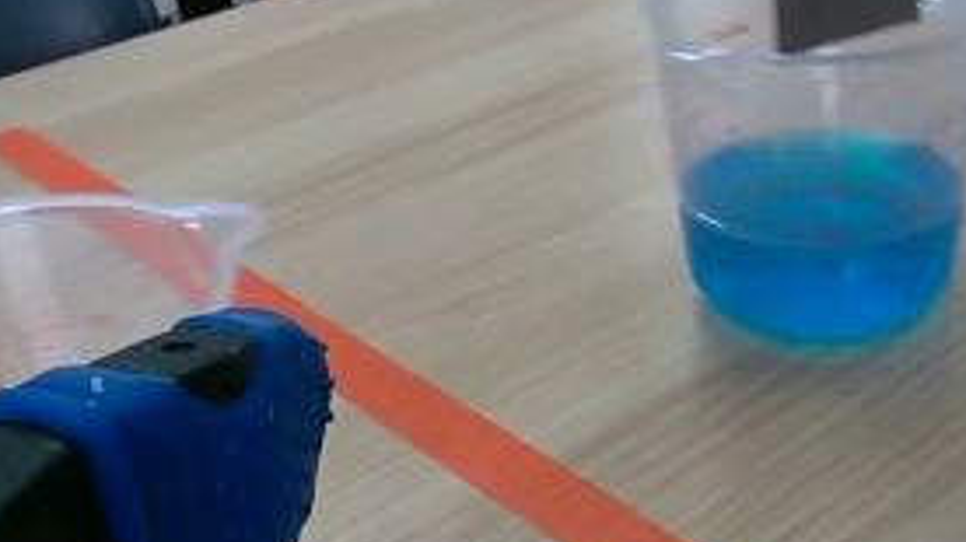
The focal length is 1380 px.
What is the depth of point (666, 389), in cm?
36.3
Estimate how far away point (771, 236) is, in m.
0.353
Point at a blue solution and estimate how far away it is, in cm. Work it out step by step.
Position in the image: (820, 232)
Opposite edges: (687, 237), (957, 237)
Apparent span = 957 − 687 = 270 px
Physical span ≈ 7.2 cm
Distance from the camera = focal length × physical span / apparent span = 1380 × 7.2 / 270 = 36.8 cm
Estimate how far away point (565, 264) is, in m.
0.425
